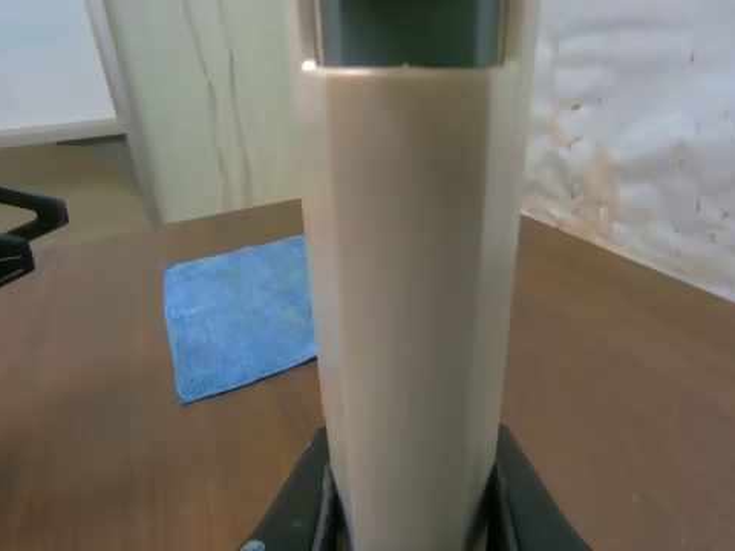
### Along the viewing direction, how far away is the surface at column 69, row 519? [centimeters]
The camera is 31.6 centimetres from the surface at column 69, row 519.

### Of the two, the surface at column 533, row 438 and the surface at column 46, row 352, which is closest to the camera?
The nearer one is the surface at column 533, row 438.

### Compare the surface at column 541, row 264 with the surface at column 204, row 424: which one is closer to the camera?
The surface at column 204, row 424, it seems.

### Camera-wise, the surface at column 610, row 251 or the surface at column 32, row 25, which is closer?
the surface at column 610, row 251

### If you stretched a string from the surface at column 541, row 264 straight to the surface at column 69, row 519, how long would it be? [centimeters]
48.4 centimetres

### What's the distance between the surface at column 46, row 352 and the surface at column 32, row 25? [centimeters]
The distance is about 99.3 centimetres.

